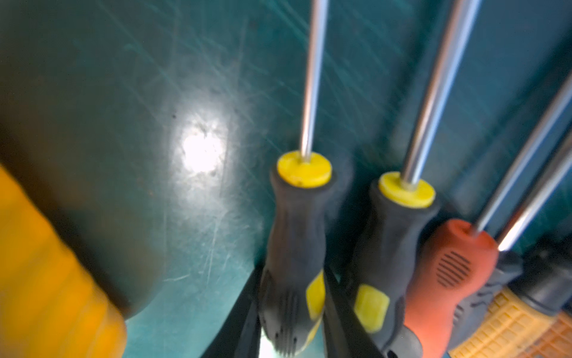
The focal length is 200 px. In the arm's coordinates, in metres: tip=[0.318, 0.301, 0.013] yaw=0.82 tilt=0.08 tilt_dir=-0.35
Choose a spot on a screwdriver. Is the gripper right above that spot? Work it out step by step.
Screwdriver: pixel (293, 288)
Where the gripper would land: (286, 287)
Gap right in the picture: about 0.002 m
Gap up in the picture: about 0.029 m
Picture right, in the arm's axes = (cos(yaw), sin(yaw)) = (cos(0.82), sin(0.82)) = (0.682, 0.731)
Picture up, in the arm's axes = (-sin(yaw), cos(yaw)) = (-0.731, 0.682)
Move = gap right * picture right + gap up * picture up = 0.002 * (0.682, 0.731) + 0.029 * (-0.731, 0.682) = (-0.020, 0.021) m
New position = tip + move = (0.318, 0.301) + (-0.020, 0.021) = (0.298, 0.322) m
Length of the move = sqrt((-0.020)^2 + 0.021^2) = 0.029 m
Lined up (within 0.02 m)? 0.029 >= 0.02, so no
